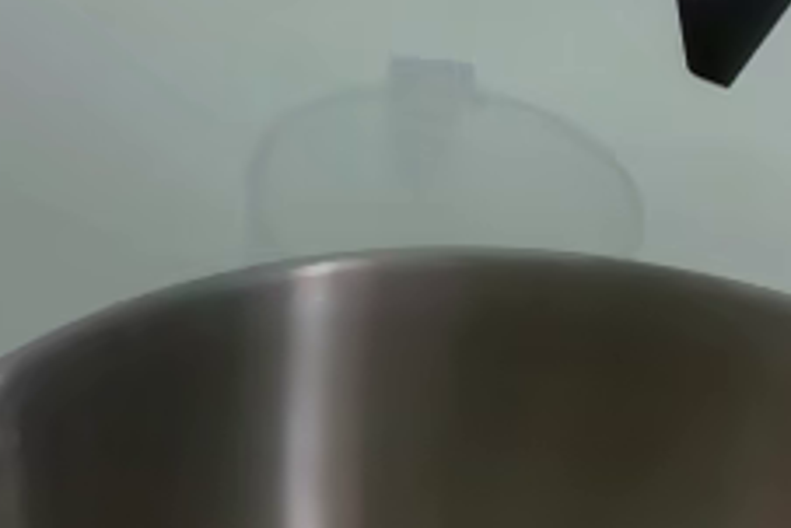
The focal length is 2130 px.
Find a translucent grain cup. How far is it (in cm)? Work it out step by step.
Location: (449, 166)
Endpoints: (253, 159), (610, 156)
Size in the image = sqrt((610 - 253)^2 + (159 - 156)^2) = 357 px
True size ≈ 8.9 cm
Distance from the camera = focal length * true size / size in the image = 2130 * 8.9 / 357 = 53.1 cm
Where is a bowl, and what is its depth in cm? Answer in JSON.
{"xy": [509, 480], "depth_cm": 35.0}
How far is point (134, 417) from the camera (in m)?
0.325
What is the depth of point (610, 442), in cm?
34.7
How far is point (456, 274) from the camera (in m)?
0.342
